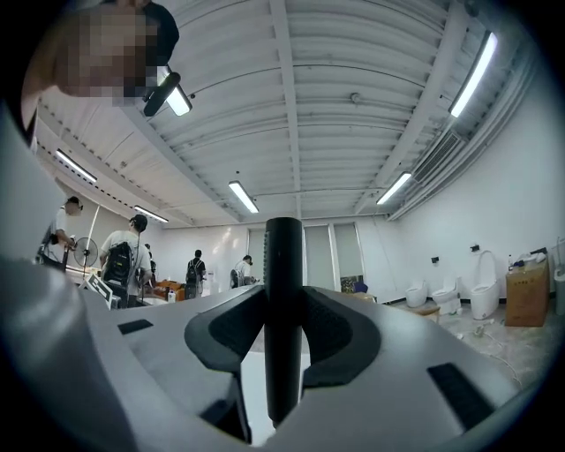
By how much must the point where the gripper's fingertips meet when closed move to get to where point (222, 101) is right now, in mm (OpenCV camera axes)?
(-707, -1458, 1074)

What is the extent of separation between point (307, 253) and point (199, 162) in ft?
11.804

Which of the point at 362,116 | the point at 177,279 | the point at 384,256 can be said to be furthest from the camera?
the point at 177,279

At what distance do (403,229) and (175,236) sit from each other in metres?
8.528

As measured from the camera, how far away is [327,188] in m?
2.922

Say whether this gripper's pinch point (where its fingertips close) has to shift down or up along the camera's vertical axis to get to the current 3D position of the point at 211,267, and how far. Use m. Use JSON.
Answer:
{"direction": "down", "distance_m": 1.522}

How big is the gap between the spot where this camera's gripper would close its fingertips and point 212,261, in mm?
4877

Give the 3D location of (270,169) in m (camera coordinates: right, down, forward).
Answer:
(-0.222, -0.958, 2.354)

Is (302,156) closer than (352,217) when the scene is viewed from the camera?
Yes

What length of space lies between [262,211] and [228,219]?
4.438 feet

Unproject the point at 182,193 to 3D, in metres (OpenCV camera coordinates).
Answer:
(-2.598, -0.712, 2.956)

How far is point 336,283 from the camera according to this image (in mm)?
3428

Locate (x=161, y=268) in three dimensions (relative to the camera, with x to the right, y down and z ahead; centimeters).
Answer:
(-511.6, 200.6, 430.3)

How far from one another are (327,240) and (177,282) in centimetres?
556.9

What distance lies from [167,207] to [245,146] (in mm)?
3468

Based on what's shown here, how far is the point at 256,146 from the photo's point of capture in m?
1.875

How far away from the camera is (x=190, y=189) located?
2807 millimetres

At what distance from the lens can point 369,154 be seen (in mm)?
1940

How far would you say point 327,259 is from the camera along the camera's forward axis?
3.808 metres

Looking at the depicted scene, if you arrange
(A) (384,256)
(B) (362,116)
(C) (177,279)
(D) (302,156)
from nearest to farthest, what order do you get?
(B) (362,116), (D) (302,156), (A) (384,256), (C) (177,279)

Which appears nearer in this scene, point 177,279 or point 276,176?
point 276,176

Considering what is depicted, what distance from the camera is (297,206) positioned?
3.353m

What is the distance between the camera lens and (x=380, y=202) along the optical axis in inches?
108.47

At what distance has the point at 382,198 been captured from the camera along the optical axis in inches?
101.90

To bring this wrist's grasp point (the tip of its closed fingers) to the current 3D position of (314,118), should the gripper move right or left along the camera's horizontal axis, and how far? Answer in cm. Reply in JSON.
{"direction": "right", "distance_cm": 42.0}

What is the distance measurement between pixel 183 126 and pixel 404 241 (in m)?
5.893

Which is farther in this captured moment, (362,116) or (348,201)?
(348,201)
